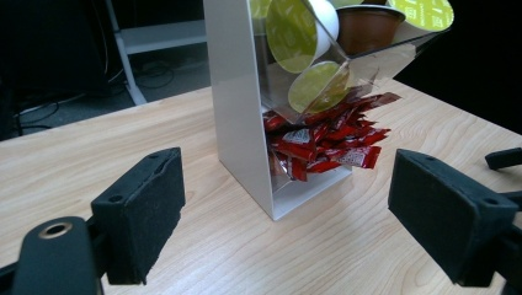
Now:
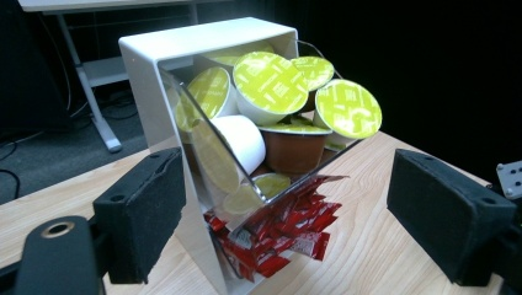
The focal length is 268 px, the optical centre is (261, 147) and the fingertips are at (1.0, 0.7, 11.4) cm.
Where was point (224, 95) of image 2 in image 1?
out of view
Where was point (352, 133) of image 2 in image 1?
[423, 26]
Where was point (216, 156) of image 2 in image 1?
[293, 30]
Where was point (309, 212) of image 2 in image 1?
[359, 131]
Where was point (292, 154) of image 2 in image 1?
[366, 31]
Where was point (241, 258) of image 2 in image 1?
[297, 153]
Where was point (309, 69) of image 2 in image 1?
out of view
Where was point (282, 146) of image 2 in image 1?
[357, 24]
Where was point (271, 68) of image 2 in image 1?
out of view
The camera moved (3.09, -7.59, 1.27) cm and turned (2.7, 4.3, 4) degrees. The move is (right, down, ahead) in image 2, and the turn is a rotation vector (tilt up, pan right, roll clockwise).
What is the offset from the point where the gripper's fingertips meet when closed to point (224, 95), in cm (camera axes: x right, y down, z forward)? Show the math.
Match in image 1: out of view, so can't triangulate
Depth by eye ~ 18.4 cm
Right of the camera = (x - centre x) * depth / focal length = (224 - 261) * 18.4 / 268 = -2.5 cm
Down from the camera = (y - centre y) * depth / focal length = (95 - 147) * 18.4 / 268 = -3.6 cm
Offset = (right, down, depth) - fingertips = (-2.5, -3.6, 18.4) - (1.0, 0.7, 11.4) = (-3.5, -4.3, 7.0) cm
Between the fingers? no
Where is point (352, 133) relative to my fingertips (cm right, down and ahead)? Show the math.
Match in image 1: (423, 26)
Lens distortion: small
Corrected for the turn = (423, 26) rotated by (-2.7, -4.3, -4) degrees = (386, 36)
Disparity in y = 36 - 133 = -97 px
Pixels from centre = 36 - 147 = -111 px
Depth = (focal length * move down - pixels from centre * move ahead) / disparity = (268 * (-7.59) - (-111) * 1.27) / (-97) = (-2034.12 - (-140.97)) / (-97) = -1893.15 / (-97) = 19.5 cm
Right of the camera = (x - centre x) * depth / focal length = (352 - 261) * 19.5 / 268 = 6.6 cm
Down from the camera = (y - centre y) * depth / focal length = (133 - 147) * 19.5 / 268 = -1.0 cm
Offset = (right, down, depth) - fingertips = (6.6, -1.0, 19.5) - (1.0, 0.7, 11.4) = (5.6, -1.7, 8.1) cm
Between the fingers? no
